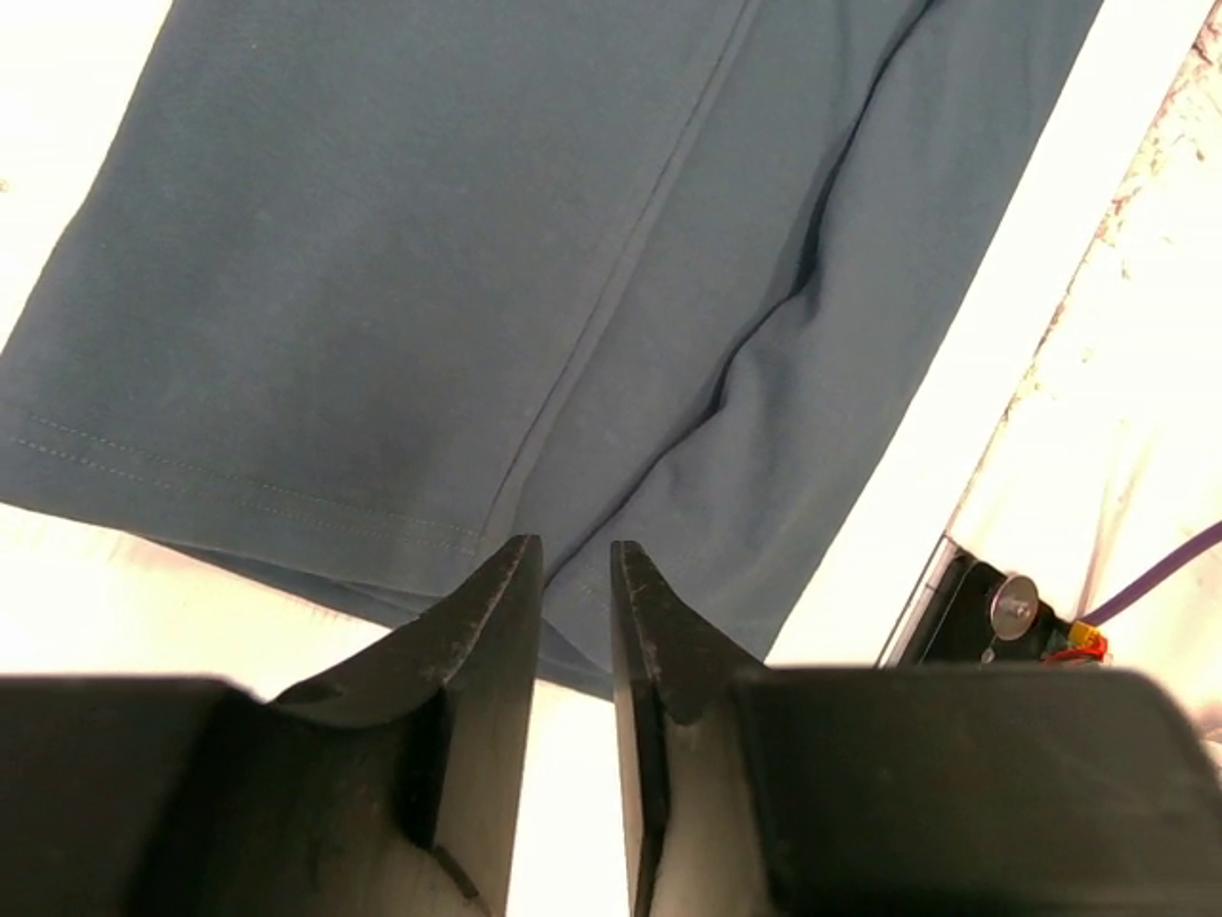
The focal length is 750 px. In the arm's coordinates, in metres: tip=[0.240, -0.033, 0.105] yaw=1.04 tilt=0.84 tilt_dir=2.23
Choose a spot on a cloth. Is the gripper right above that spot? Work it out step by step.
Cloth: pixel (413, 285)
Spot straight below the gripper: (473, 492)
Offset right in the picture: about -0.018 m
Offset up in the picture: about 0.062 m
Picture right, in the arm's axes = (cos(yaw), sin(yaw)) = (cos(1.04), sin(1.04)) = (0.506, 0.862)
Picture up, in the arm's axes = (-sin(yaw), cos(yaw)) = (-0.862, 0.506)
Move = offset right * picture right + offset up * picture up = -0.018 * (0.506, 0.862) + 0.062 * (-0.862, 0.506) = (-0.063, 0.016) m
Goal = tip + move = (0.240, -0.033) + (-0.063, 0.016) = (0.177, -0.017) m
Length of the move = sqrt((-0.063)^2 + 0.016^2) = 0.065 m
Lined up (within 0.02 m)? 0.065 >= 0.02, so no
